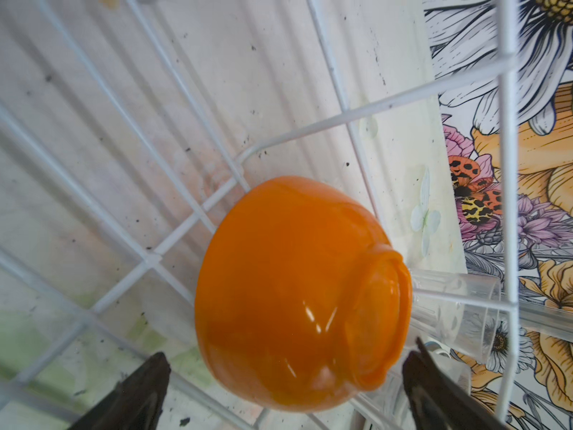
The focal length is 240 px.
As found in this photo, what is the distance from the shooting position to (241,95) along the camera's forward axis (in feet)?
0.460

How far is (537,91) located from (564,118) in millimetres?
46

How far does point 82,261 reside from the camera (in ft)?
0.316

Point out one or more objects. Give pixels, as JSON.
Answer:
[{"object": "orange bowl", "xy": [298, 294]}]

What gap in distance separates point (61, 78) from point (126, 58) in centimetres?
2.5

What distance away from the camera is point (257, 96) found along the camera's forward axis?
14.7cm

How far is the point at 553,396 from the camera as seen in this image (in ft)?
1.416

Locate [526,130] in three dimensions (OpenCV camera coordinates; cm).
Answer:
(31.7, -10.4, 32.6)

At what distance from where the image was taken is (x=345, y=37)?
199 millimetres

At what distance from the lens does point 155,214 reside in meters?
0.114

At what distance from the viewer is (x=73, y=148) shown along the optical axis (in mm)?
94

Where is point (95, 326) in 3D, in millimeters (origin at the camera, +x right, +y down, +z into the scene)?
(-82, 45, 99)

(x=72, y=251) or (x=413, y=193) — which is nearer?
(x=72, y=251)

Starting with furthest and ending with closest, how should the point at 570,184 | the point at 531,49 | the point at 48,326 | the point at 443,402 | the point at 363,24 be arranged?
the point at 570,184 → the point at 531,49 → the point at 363,24 → the point at 48,326 → the point at 443,402

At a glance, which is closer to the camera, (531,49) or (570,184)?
(531,49)

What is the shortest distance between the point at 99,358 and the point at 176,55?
0.435 ft

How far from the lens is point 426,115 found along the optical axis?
318mm

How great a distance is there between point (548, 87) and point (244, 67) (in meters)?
0.364
